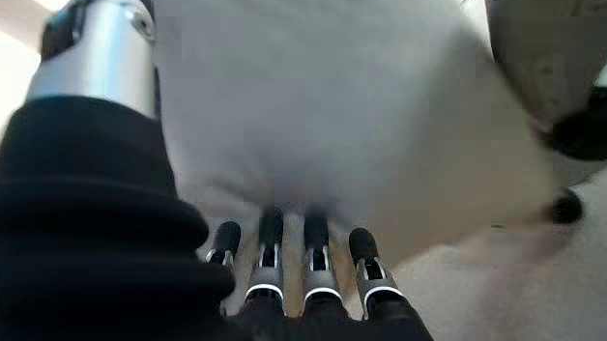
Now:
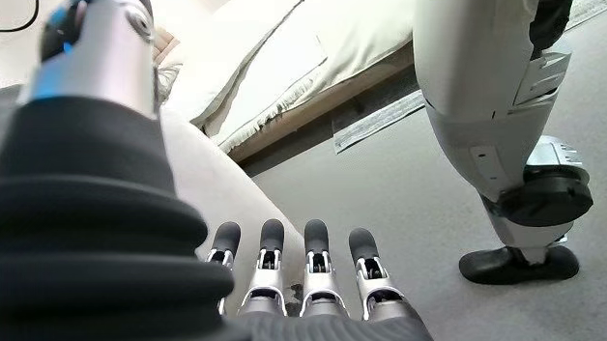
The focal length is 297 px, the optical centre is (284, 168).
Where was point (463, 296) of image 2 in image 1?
[436, 259]
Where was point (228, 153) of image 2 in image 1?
hidden
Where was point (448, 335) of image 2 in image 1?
[437, 298]
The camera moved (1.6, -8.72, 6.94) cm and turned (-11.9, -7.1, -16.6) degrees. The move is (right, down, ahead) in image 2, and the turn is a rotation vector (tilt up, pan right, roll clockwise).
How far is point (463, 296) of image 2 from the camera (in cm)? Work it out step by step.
Match in image 1: (436, 259)
Lens distortion: small
With the camera's turn undone = (436, 259) rotated by (11.9, 7.1, 16.6) degrees = (450, 244)
Disparity in y = 244 − 296 = -52 px
Pixels from centre = 244 − 168 = 76 px
Depth = (focal length × move down − pixels from centre × move ahead) ÷ disparity = (297 × (-8.72) − 76 × 6.94) ÷ (-52) = (-2589.84 − 527.44) ÷ (-52) = -3117.28 ÷ (-52) = 59.9 cm
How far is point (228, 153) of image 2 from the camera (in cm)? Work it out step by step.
Match in image 1: hidden, so can't triangulate
Estimated depth ≈ 135.4 cm
